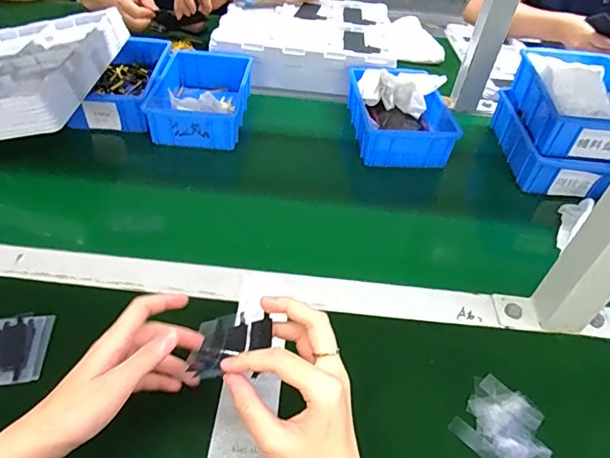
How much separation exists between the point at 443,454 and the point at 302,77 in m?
0.585

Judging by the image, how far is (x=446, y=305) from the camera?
1.562 feet

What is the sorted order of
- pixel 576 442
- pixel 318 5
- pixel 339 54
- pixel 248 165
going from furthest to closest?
pixel 318 5, pixel 339 54, pixel 248 165, pixel 576 442

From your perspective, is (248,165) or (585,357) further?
(248,165)

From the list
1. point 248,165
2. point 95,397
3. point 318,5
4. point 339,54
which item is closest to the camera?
point 95,397

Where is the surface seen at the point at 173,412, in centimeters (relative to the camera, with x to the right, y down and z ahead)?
(-10.7, 14.8, 36.7)

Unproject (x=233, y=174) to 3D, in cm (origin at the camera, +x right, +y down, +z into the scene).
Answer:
(-10.9, -8.3, 67.3)

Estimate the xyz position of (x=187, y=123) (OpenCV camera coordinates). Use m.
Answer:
(-0.164, -0.147, 0.615)

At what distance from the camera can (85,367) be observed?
12.35 inches

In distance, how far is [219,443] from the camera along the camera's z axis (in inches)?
14.12

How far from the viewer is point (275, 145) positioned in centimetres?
66.4

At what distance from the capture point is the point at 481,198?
0.697m

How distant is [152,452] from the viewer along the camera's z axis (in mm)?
347

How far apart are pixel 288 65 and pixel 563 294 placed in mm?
532

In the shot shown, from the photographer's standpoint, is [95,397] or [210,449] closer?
[95,397]

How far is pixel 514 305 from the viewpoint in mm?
481

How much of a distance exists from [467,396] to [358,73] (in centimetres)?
50.5

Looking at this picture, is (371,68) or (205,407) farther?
(371,68)

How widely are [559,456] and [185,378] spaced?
311 millimetres

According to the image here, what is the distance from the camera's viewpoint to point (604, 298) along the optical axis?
0.427m

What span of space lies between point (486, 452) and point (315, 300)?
0.193m

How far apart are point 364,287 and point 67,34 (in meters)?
0.614

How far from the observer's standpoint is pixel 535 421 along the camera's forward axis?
15.67 inches
